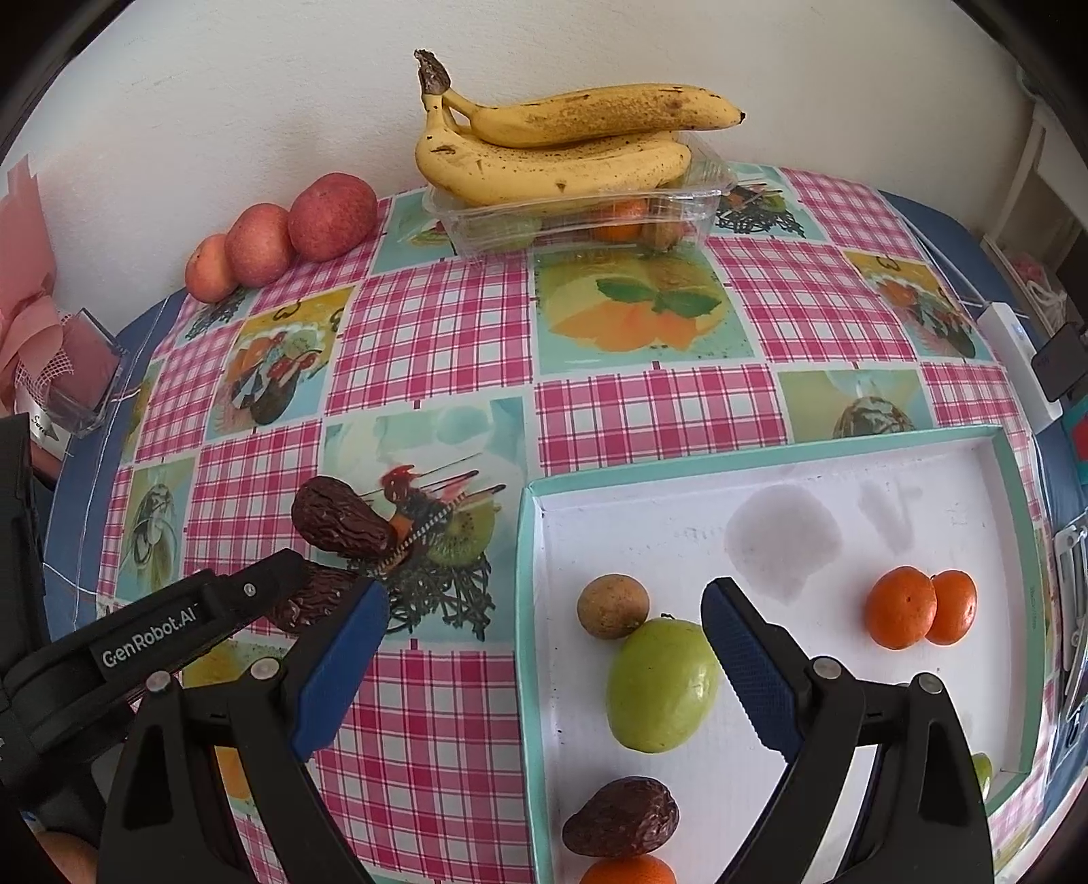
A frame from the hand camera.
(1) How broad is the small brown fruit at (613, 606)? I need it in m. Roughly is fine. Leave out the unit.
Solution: 0.03
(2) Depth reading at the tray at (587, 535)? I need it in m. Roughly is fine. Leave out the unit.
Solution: 0.17
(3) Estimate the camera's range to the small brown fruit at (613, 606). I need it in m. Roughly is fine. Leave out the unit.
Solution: 0.14
